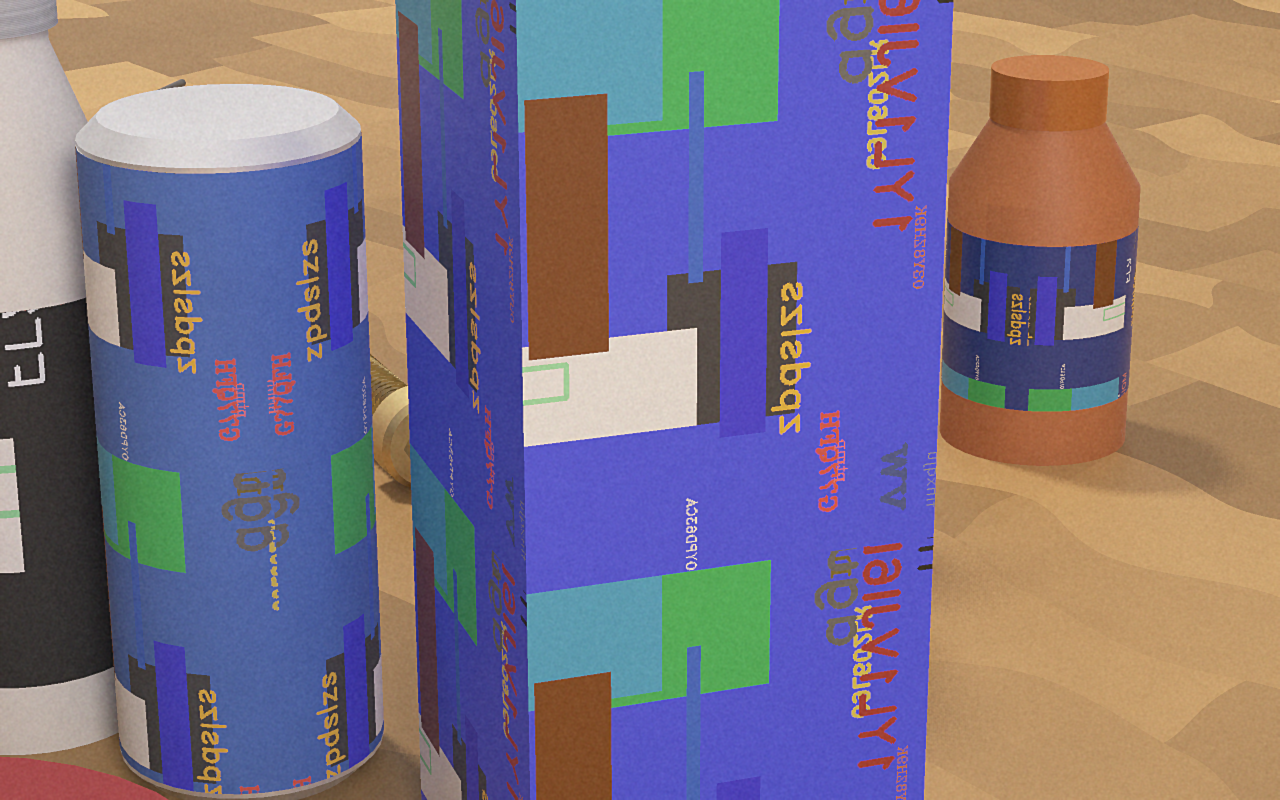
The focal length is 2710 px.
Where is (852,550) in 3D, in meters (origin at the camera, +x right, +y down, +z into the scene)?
(0.035, 0.025, 0.450)

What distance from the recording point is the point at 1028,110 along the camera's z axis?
2.245ft

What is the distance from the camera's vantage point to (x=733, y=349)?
0.430 m

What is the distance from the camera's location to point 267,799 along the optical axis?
0.528m

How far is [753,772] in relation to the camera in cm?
45.7

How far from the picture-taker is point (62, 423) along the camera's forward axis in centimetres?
53.2

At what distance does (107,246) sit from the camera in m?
0.496

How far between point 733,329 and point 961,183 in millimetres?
280

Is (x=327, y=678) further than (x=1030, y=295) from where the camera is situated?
No

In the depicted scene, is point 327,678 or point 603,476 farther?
point 327,678

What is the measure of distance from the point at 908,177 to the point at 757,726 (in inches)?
3.78

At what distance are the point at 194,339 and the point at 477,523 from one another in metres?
0.073

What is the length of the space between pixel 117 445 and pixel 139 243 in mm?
42

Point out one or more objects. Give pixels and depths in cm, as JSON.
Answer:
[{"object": "can", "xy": [234, 436], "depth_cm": 50.1}]

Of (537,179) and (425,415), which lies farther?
(425,415)

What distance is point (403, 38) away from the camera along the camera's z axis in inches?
18.38

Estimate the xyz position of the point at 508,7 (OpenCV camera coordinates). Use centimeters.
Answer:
(-2.0, -5.9, 40.4)

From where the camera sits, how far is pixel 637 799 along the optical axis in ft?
1.481
